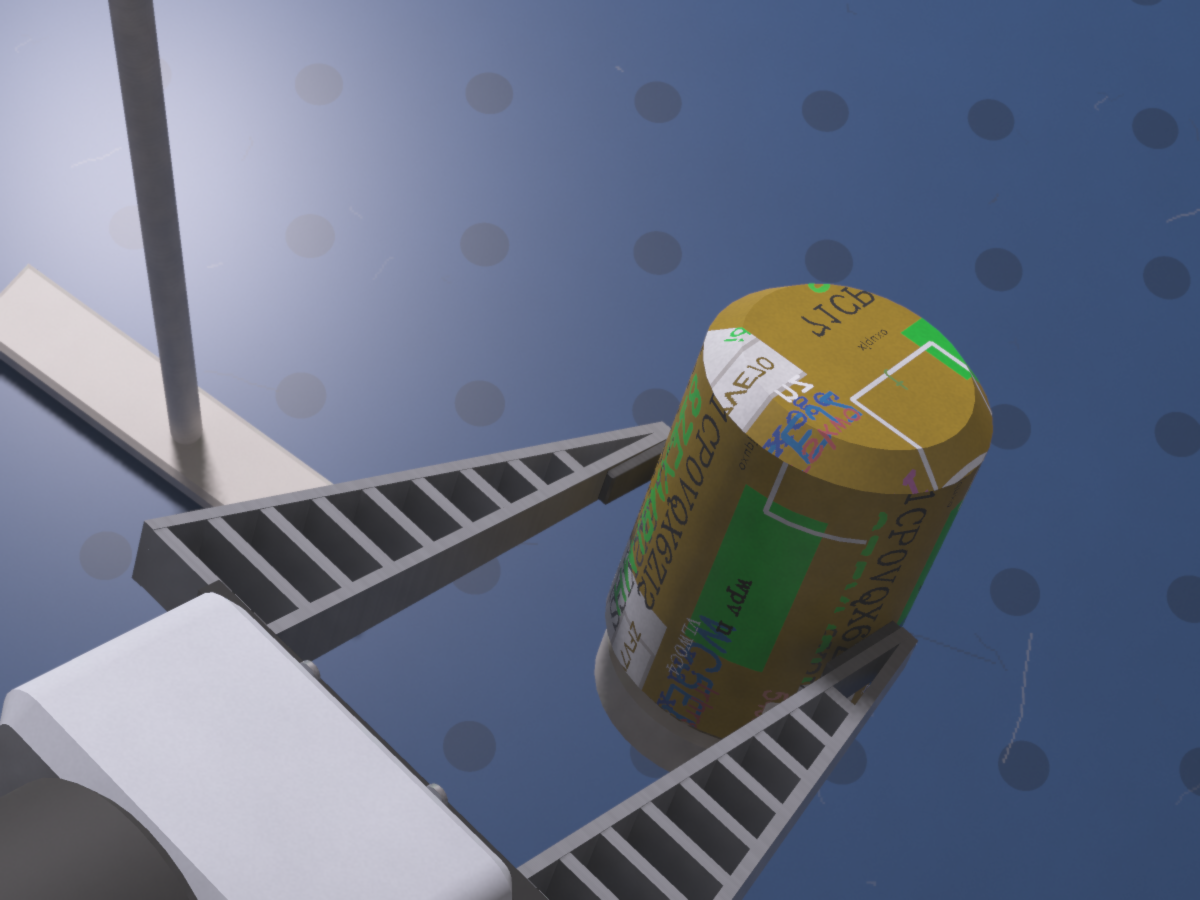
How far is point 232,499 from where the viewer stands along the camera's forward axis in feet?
2.944

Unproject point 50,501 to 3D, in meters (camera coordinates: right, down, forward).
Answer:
(-0.179, 0.017, 0.904)

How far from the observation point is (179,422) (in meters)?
0.887

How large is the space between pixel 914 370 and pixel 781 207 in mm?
422

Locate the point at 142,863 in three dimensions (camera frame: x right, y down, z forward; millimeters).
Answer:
(-73, 66, 443)

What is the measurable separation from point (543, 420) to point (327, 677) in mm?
115

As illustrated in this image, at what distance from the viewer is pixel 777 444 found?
0.533 meters

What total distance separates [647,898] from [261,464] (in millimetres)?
427

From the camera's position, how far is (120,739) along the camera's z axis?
46.9 cm

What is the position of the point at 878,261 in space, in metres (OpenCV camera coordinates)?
(0.097, -0.066, 0.965)

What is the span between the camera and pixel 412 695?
2.918 feet

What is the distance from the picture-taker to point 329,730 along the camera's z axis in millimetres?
483

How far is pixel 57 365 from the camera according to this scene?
35.84 inches

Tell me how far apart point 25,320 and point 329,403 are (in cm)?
10.4

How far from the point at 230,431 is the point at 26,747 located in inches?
17.36

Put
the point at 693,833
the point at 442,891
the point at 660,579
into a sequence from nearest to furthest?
the point at 442,891
the point at 693,833
the point at 660,579

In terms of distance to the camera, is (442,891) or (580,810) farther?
(580,810)

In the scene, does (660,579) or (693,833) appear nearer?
(693,833)

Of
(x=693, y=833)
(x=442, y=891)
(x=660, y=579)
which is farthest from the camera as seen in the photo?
(x=660, y=579)

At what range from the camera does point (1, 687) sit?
0.879 m

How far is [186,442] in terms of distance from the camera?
2.959 feet

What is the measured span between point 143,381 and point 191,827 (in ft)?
1.530
